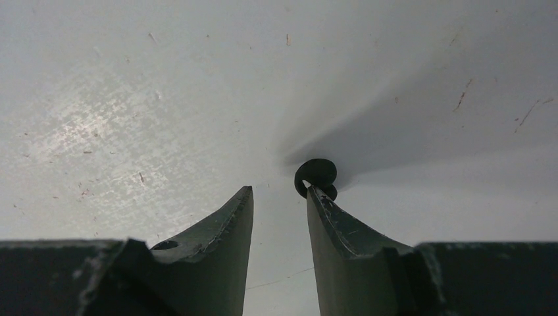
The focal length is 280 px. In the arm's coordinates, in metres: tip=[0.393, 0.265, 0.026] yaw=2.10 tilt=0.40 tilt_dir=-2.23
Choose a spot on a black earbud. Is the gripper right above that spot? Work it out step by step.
Black earbud: at (316, 175)
Spot straight below the gripper: (284, 177)
Gap right in the picture ≈ 0.018 m
Gap up in the picture ≈ 0.006 m
Picture right, in the arm's axes = (cos(yaw), sin(yaw)) = (cos(2.10), sin(2.10)) = (-0.505, 0.863)
Picture up, in the arm's axes = (-sin(yaw), cos(yaw)) = (-0.863, -0.505)
Move = gap right * picture right + gap up * picture up = 0.018 * (-0.505, 0.863) + 0.006 * (-0.863, -0.505) = (-0.014, 0.013) m
New position = tip + move = (0.393, 0.265) + (-0.014, 0.013) = (0.379, 0.278) m
Distance to move = sqrt((-0.014)^2 + 0.013^2) = 0.019 m
Lined up (within 0.02 m)? 0.019 < 0.02, so yes
